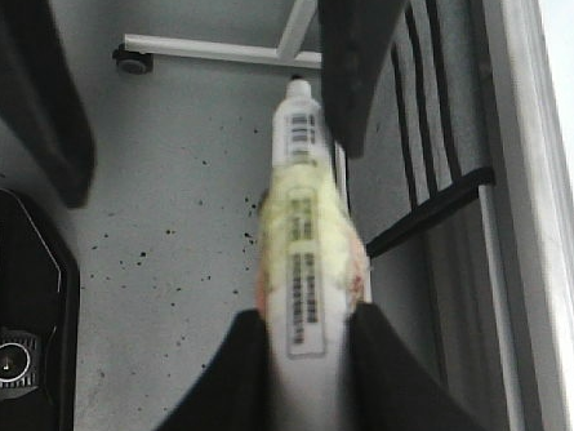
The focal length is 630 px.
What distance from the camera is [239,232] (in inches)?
44.35

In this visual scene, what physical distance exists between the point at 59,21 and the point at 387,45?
116.7 centimetres

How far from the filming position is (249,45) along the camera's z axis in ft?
4.019

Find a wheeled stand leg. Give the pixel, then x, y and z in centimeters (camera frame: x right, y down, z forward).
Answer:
[216, 50], at (-12.8, -29.7, 113.2)

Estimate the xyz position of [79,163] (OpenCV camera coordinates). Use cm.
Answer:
(-4.4, -1.1, 13.6)

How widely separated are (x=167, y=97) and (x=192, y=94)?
4.8cm

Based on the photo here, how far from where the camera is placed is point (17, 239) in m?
0.922

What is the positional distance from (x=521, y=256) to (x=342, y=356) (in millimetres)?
263

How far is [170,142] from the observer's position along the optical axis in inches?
45.17

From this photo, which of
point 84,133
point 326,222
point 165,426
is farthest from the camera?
point 84,133

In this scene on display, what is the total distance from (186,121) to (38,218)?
316 millimetres

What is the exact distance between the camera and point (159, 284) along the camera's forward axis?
107.5 cm

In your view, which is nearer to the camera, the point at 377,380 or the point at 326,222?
the point at 377,380

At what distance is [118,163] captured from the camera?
1.118m

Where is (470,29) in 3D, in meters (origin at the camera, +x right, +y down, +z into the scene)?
(0.132, -0.135, 0.448)

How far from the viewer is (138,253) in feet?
3.552

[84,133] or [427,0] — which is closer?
[84,133]

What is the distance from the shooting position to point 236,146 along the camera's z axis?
1.171 m
